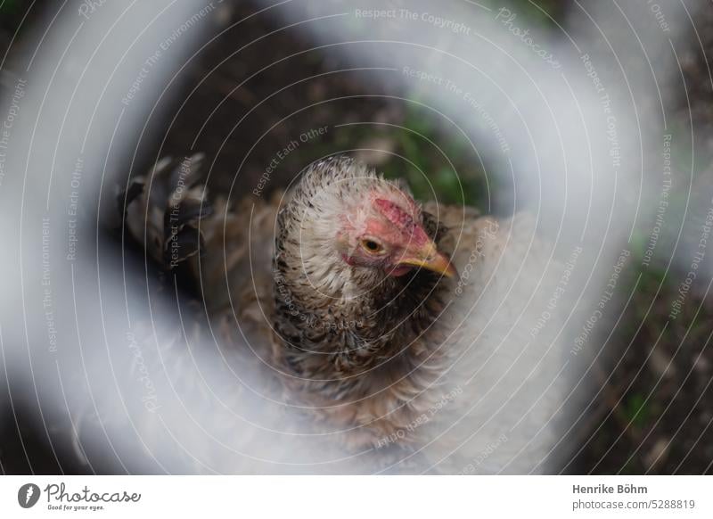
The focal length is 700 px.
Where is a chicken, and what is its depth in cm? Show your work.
Position in the image: (366, 306)
Endpoints: (131, 188), (559, 402)
Size in pixels = sqrt((559 - 131)**2 + (402 - 188)**2) = 479 px
Real size ~ 23.0 cm
Distance = focal length * real size / size in pixels = 700 * 23.0 / 479 = 33.6 cm
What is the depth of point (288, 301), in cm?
33.6
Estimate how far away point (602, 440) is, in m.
0.345
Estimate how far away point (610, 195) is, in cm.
33.2
